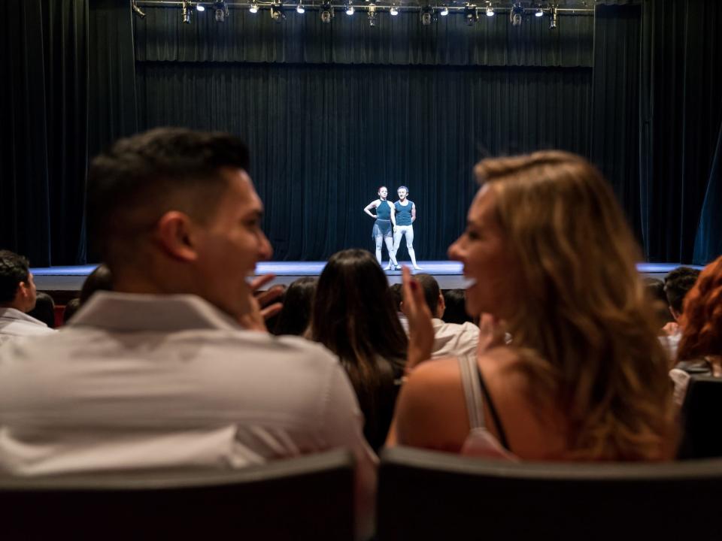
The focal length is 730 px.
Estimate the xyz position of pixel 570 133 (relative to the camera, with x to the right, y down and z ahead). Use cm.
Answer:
(347, -227, 1212)

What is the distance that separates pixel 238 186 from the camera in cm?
98

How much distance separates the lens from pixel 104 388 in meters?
0.83

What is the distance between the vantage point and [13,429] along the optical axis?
0.84 meters

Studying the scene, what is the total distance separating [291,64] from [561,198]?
37.1 ft

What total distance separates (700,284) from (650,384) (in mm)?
1097

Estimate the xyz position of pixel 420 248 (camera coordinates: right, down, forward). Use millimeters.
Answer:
(1013, -381, 12555)

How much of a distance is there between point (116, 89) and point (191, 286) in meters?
10.4

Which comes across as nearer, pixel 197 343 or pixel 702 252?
pixel 197 343

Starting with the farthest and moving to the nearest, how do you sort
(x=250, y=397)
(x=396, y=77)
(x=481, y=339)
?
(x=396, y=77) > (x=481, y=339) > (x=250, y=397)

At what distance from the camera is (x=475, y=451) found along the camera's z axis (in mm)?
877

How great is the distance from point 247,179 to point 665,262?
36.3 feet

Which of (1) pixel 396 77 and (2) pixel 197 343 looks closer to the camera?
(2) pixel 197 343

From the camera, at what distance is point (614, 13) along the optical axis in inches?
434

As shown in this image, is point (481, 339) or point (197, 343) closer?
point (197, 343)

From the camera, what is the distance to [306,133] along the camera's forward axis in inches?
477

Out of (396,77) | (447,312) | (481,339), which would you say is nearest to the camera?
(481,339)

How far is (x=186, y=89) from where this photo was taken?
1155 centimetres

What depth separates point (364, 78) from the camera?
1192cm

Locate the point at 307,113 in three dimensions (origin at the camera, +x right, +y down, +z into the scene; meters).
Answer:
(-0.88, -2.59, 12.02)

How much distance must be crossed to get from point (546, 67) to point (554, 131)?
1.05m

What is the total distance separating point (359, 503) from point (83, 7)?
10588 millimetres

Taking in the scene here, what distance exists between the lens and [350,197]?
40.4 feet
